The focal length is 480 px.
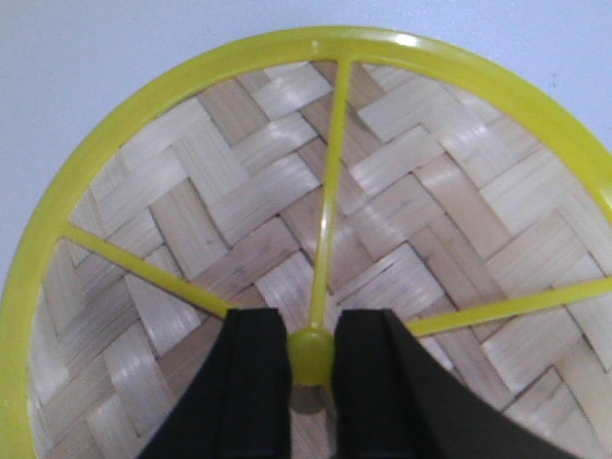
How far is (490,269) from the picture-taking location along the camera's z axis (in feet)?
0.455

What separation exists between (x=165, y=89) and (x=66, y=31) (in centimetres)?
21.2

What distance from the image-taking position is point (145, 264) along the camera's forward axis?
0.146m

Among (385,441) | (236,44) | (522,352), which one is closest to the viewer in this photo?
(385,441)

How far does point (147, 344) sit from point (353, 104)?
0.096 metres

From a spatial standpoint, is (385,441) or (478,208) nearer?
(385,441)

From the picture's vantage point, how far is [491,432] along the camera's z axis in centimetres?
7.3

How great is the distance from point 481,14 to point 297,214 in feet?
0.764

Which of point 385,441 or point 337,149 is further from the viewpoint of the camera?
point 337,149

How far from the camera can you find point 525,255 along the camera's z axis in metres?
0.140

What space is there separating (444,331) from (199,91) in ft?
0.351

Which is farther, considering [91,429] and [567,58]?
[567,58]

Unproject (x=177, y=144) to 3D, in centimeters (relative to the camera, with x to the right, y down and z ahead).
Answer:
(-4.1, -2.7, 15.5)

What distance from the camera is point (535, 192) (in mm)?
147

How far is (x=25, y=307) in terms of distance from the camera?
0.152 meters

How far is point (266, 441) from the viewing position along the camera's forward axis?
76mm

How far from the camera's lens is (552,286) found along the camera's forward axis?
0.452 feet

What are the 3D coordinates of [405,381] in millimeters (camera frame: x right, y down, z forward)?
(18, 27, 87)

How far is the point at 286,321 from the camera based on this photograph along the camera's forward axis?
0.447ft

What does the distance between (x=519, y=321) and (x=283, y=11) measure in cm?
25.4

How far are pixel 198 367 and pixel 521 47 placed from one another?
272 millimetres

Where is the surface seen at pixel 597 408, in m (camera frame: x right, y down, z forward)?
(0.078, 0.048, 0.131)

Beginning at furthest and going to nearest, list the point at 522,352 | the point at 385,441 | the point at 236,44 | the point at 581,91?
1. the point at 581,91
2. the point at 236,44
3. the point at 522,352
4. the point at 385,441
